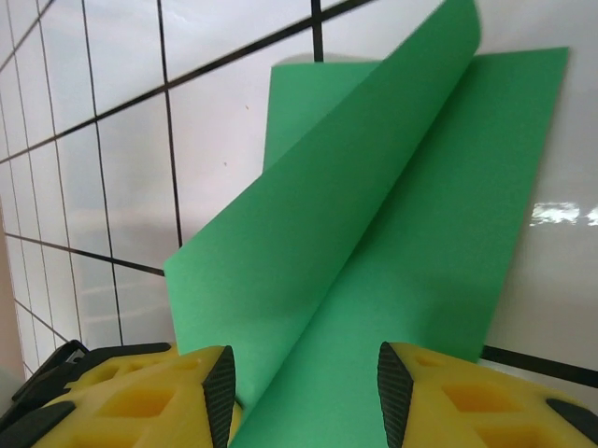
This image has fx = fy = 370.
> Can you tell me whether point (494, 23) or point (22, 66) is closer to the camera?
point (494, 23)
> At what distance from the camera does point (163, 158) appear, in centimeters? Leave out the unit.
19.8
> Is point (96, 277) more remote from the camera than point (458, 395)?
yes
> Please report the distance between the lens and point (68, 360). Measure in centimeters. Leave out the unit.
17.7
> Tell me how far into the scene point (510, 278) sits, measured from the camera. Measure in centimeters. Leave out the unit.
9.1
